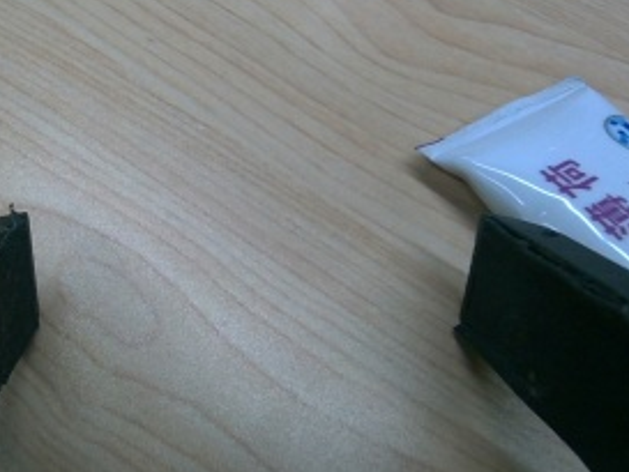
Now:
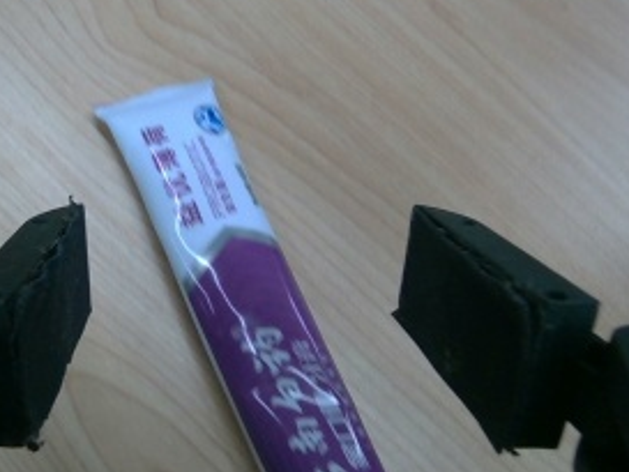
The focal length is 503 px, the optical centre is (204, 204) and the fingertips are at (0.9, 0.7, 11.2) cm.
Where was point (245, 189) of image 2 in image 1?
out of view
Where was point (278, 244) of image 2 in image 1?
out of view
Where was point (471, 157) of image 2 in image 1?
out of view
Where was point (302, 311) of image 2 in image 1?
out of view
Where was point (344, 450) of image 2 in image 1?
out of view
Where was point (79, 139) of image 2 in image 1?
[401, 201]
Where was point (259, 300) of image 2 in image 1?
out of view
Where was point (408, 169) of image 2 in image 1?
out of view
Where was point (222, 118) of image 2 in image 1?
out of view
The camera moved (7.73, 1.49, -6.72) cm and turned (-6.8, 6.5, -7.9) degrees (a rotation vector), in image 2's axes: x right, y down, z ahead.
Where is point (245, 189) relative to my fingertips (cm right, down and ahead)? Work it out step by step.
In image 1: out of view, so can't triangulate
Estimated depth ≈ 16.9 cm
Right of the camera = (x − centre x) × depth ÷ focal length = (245 − 204) × 16.9 ÷ 503 = 1.4 cm
Down from the camera = (y − centre y) × depth ÷ focal length = (189 − 204) × 16.9 ÷ 503 = -0.5 cm
From the fingertips = (right, down, depth) − fingertips = (1.4, -0.5, 16.9) − (0.9, 0.7, 11.2) = (0.5, -1.2, 5.7) cm
Between the fingers? no
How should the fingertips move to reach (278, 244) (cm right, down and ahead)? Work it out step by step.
In image 1: out of view, so can't triangulate
Estimated depth ≈ 16.6 cm
Right of the camera = (x − centre x) × depth ÷ focal length = (278 − 204) × 16.6 ÷ 503 = 2.4 cm
Down from the camera = (y − centre y) × depth ÷ focal length = (244 − 204) × 16.6 ÷ 503 = 1.3 cm
From the fingertips = (right, down, depth) − fingertips = (2.4, 1.3, 16.6) − (0.9, 0.7, 11.2) = (1.5, 0.6, 5.4) cm
Between the fingers? no
